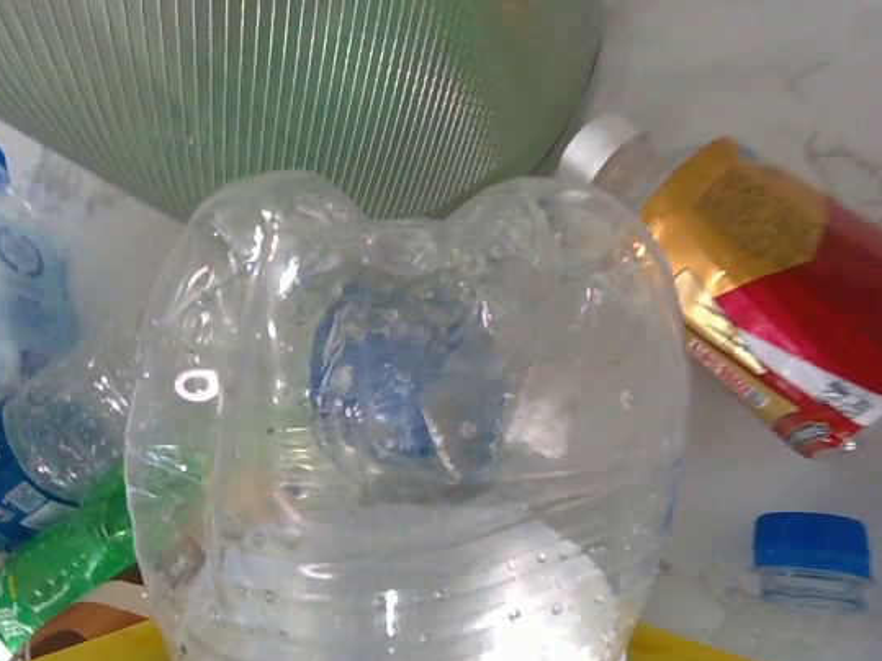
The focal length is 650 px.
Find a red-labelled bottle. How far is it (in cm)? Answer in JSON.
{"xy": [766, 303], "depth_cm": 18.1}
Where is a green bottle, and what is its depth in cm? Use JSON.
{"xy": [28, 598], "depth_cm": 24.5}
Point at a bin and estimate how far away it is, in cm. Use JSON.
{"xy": [283, 98], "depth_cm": 16.3}
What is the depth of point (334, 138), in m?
0.184
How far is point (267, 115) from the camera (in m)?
0.168
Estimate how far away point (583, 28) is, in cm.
23.0
